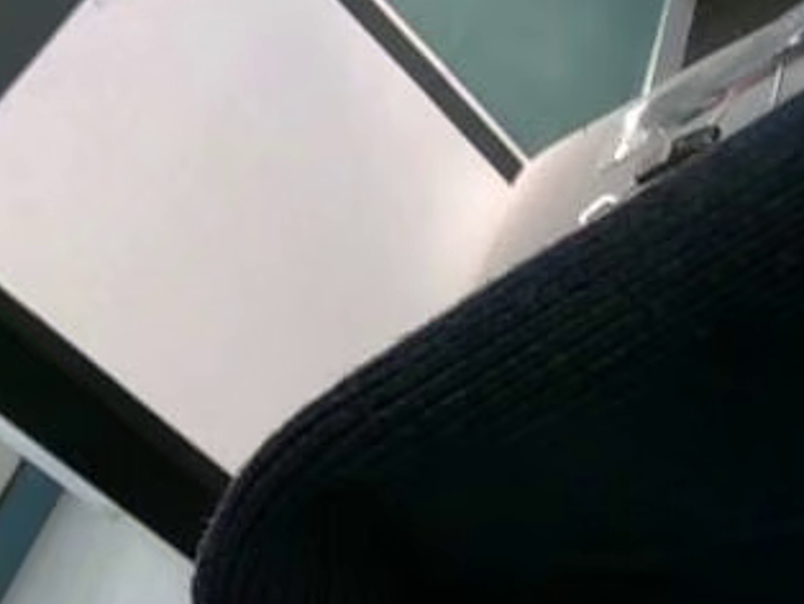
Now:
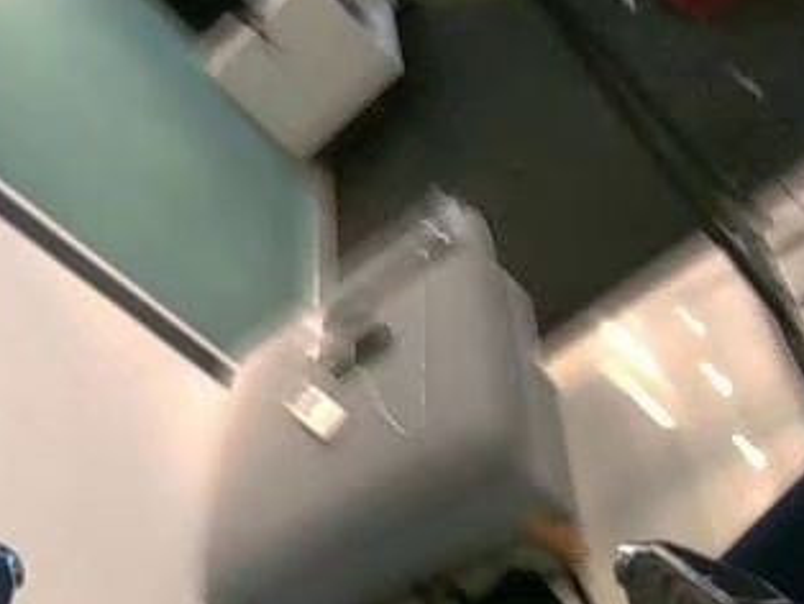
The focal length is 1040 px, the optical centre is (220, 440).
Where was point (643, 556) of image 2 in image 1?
on the gripper
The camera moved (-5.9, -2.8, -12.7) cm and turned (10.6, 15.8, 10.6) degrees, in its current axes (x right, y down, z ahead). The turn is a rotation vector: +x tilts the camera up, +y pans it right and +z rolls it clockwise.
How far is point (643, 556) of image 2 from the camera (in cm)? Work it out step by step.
Match in image 1: it moves with the camera, so can't triangulate
Depth by eye ~ 11.2 cm
